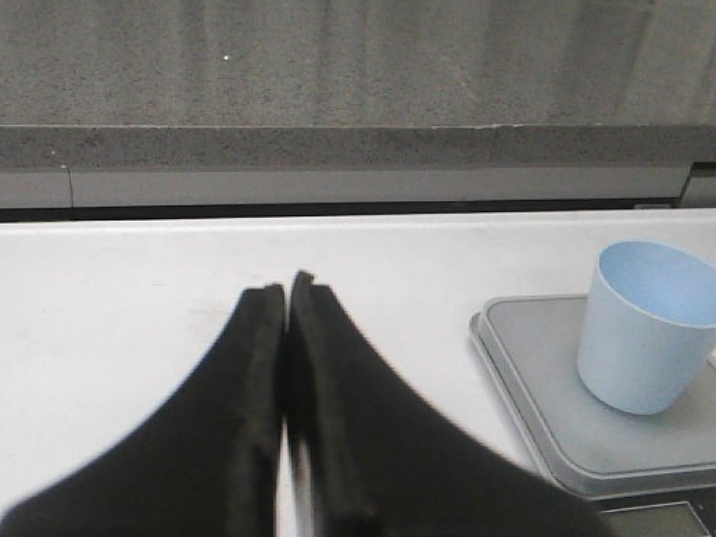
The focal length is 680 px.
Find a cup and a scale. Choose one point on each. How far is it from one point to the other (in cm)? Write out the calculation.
Cup: at (655, 321), depth ≈ 36.3 cm
Scale: at (652, 471), depth ≈ 37.5 cm
Offset across the image ≈ 8.5 cm
Depth offset = 37.5 - 36.3 = 1.2 cm
Distance = √(offset across the image² + depth offset²) = √(8.5² + 1.2²) = 8.6 cm
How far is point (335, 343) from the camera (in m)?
0.097
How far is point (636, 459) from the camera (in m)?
0.382
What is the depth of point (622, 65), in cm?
75.4
